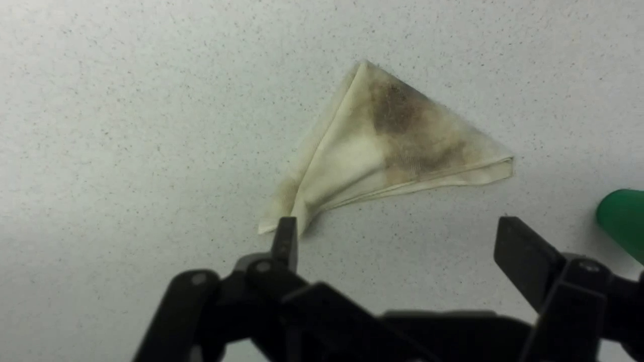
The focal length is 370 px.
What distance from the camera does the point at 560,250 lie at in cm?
43.3

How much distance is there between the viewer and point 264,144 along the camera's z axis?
1.237 ft

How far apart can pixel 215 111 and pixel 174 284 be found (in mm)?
283

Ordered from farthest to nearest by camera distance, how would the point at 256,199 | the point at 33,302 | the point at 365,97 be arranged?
the point at 33,302 → the point at 256,199 → the point at 365,97

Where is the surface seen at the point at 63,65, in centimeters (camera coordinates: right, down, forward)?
(-24.2, -10.8, 34.4)

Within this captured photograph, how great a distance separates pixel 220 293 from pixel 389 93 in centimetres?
27.8

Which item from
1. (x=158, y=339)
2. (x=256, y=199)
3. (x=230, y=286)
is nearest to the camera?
(x=158, y=339)

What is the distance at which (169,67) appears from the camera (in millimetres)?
349

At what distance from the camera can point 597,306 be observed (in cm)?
8.9

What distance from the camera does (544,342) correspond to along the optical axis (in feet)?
0.248

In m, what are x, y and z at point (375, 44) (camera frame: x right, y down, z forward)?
(0.049, -0.130, 0.349)

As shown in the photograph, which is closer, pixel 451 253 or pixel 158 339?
pixel 158 339

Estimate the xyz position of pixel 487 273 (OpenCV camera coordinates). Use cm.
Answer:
(19.6, 11.0, 44.1)

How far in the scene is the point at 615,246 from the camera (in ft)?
1.425

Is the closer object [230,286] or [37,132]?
[230,286]

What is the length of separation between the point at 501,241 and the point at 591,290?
0.190 feet

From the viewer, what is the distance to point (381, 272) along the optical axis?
0.435 meters

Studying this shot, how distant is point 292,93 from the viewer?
36.1 centimetres

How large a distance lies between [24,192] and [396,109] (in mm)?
390

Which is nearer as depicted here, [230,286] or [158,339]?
[158,339]

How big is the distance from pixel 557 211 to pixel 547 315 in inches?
15.37

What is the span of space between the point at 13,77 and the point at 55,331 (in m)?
0.295

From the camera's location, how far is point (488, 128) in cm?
38.0
